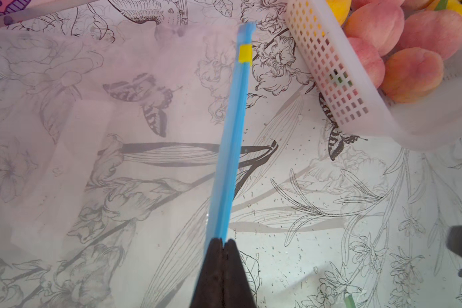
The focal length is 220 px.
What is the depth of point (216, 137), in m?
0.282
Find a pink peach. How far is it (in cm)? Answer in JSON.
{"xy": [375, 24], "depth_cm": 28.8}
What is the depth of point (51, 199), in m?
0.234
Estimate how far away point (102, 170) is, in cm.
25.0
